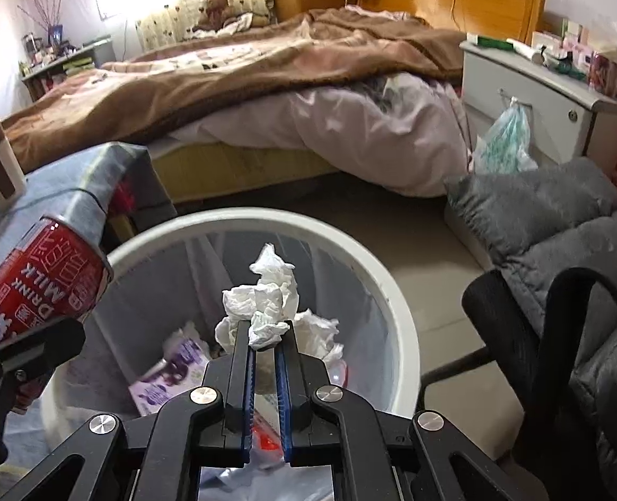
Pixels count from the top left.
Q1. In terms of distance to the camera, which is greater: point (x=444, y=464) or point (x=377, y=336)?
A1. Between point (x=444, y=464) and point (x=377, y=336), the greater distance from the camera belongs to point (x=377, y=336).

Q2. Could you estimate how far the floor at (x=400, y=223) is from the camera in inches? Round it.
A2. Seen from the camera, the floor at (x=400, y=223) lies at a depth of 40 in.

Q3. The brown blanket at (x=263, y=64) nearer to the lens than point (x=191, y=35)? Answer yes or no.
A3. yes

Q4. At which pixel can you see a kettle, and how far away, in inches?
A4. I'd need a view that shows the kettle, and this one doesn't.

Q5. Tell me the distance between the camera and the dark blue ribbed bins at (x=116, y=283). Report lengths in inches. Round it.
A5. The camera can't see the dark blue ribbed bins from here.

Q6. Locate the white trash bin and estimate the distance from the camera (inches).
A6. (x=396, y=318), 7 in

